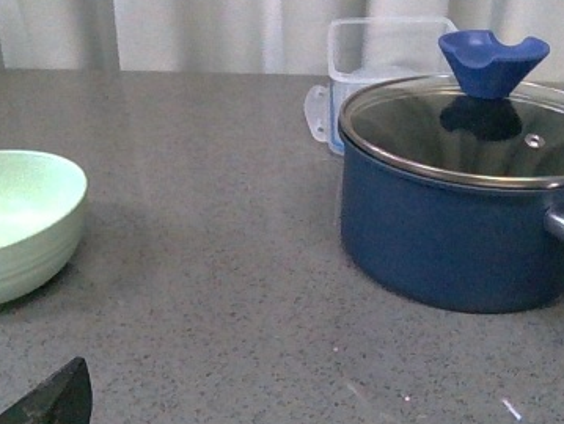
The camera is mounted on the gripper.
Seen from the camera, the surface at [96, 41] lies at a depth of 81.3 centimeters.
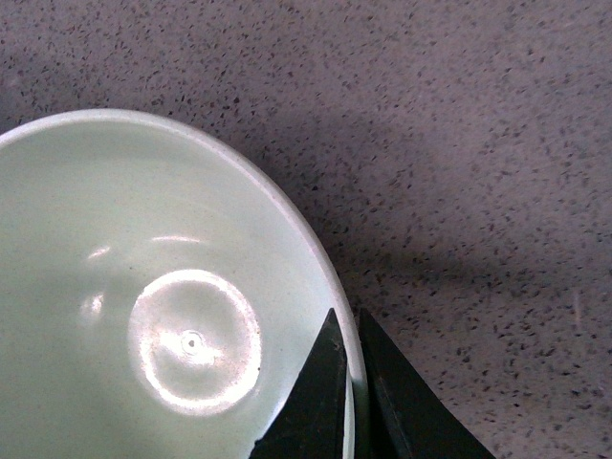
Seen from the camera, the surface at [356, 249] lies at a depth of 14.9 centimeters.
